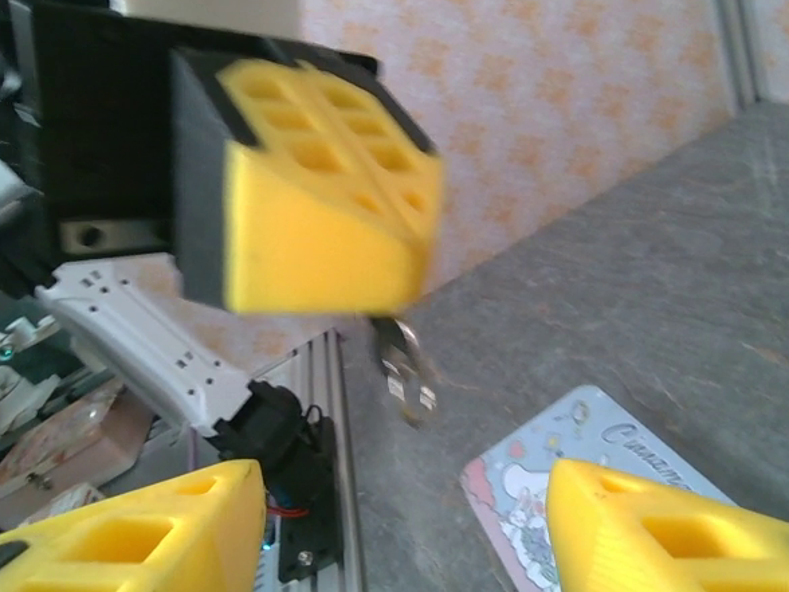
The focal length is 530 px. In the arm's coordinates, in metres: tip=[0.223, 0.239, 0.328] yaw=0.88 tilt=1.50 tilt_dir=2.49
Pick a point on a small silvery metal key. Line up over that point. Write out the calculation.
Small silvery metal key: at (396, 344)
Spot straight below the gripper: below the image
Offset right in the image ~ 0.004 m
Offset up in the image ~ 0.025 m
Image right, in the arm's axes = (cos(yaw), sin(yaw)) = (cos(0.88), sin(0.88)) = (0.637, 0.771)
Image up, in the arm's axes = (-sin(yaw), cos(yaw)) = (-0.771, 0.637)
Move = offset right * image right + offset up * image up = 0.004 * (0.637, 0.771) + 0.025 * (-0.771, 0.637) = (-0.017, 0.019) m
Goal = tip + move = (0.223, 0.239) + (-0.017, 0.019) = (0.206, 0.258) m
Distance to move = sqrt((-0.017)**2 + 0.019**2) = 0.025 m
Lined up to begin with (within 0.02 m)? 0.025 >= 0.02, so no
